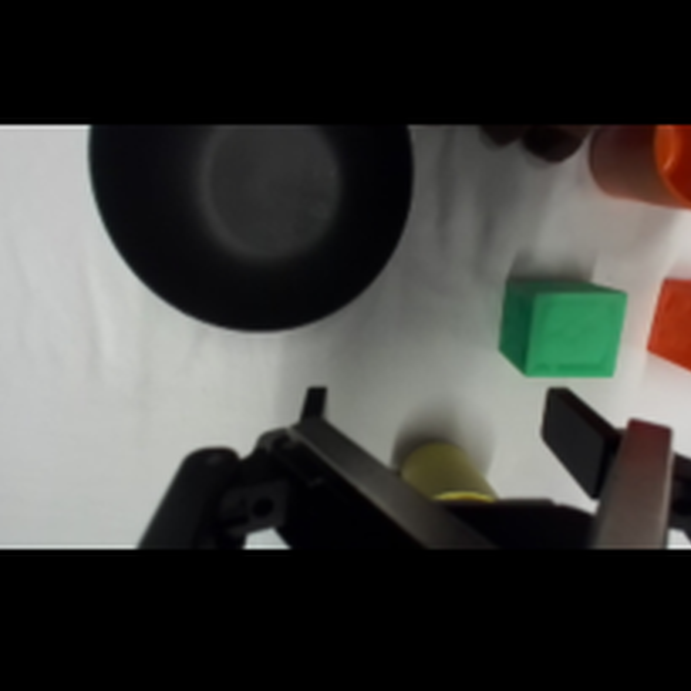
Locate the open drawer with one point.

No open drawer visible.

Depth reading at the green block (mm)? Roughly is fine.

250

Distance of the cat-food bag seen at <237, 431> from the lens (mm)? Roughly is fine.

Not in the image.

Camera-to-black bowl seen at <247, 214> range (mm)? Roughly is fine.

287

